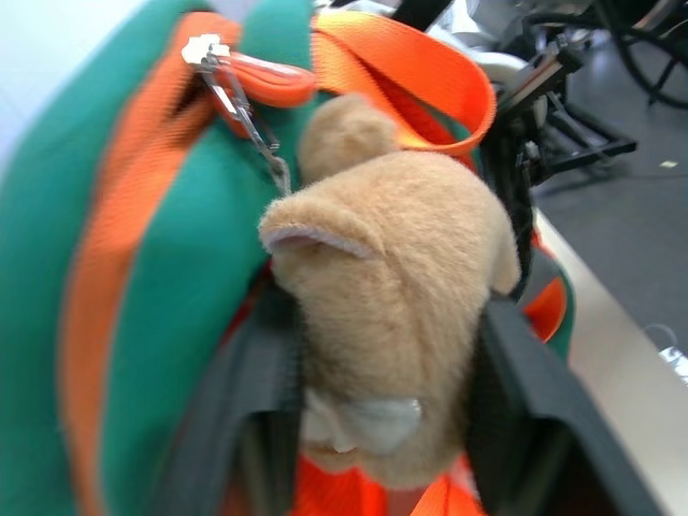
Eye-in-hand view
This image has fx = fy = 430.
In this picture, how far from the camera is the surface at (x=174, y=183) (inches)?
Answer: 3.1
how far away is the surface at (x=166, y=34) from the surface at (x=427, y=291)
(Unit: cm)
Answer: 7.6
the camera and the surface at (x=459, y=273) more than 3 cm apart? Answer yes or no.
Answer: yes
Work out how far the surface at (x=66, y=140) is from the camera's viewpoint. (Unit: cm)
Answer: 8.5
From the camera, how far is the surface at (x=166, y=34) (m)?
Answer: 0.088
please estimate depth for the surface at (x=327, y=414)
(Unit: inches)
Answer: 2.9
